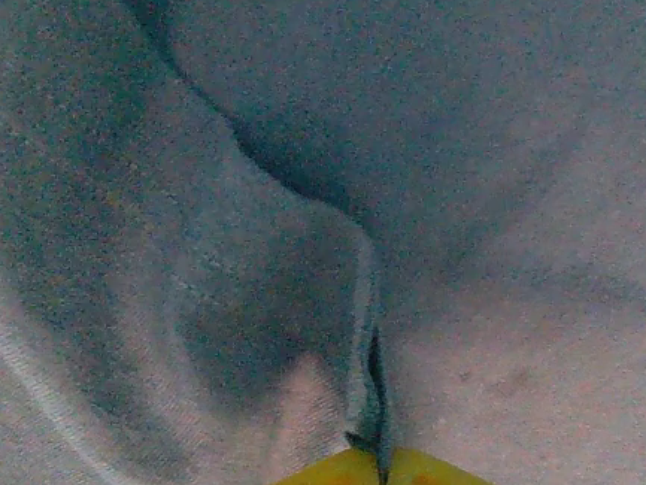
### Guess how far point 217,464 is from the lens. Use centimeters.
11.6

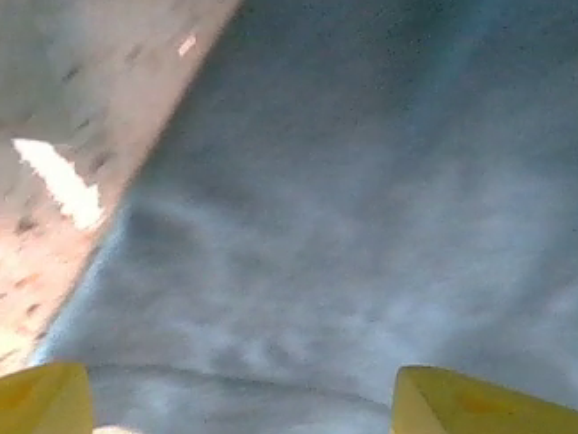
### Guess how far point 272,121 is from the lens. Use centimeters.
11.0

